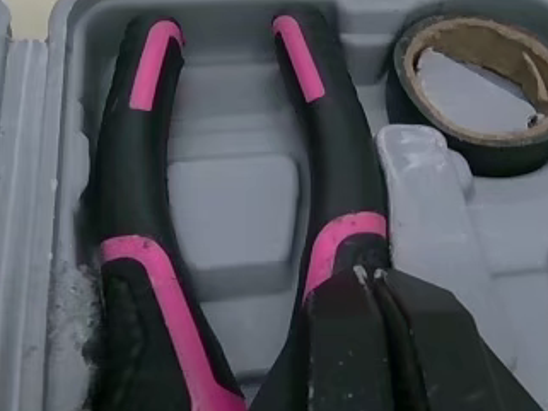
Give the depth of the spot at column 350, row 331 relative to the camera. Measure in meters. 0.073
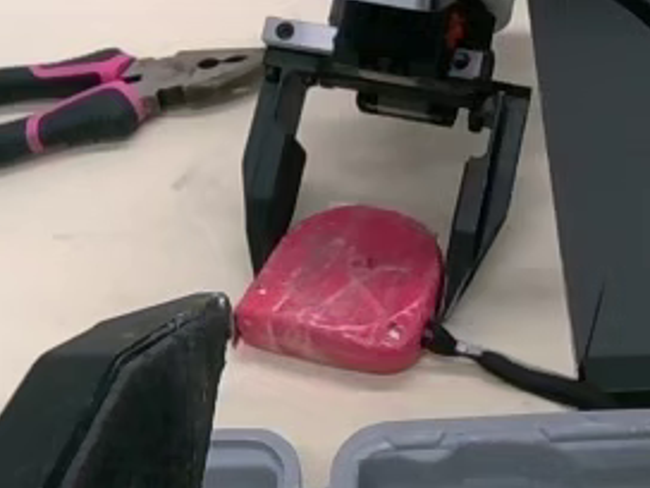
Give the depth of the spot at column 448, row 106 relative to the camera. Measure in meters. 0.314
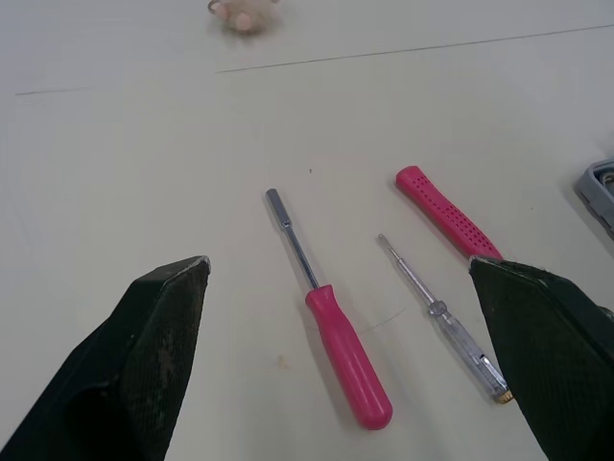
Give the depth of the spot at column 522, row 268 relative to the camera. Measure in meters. 0.084
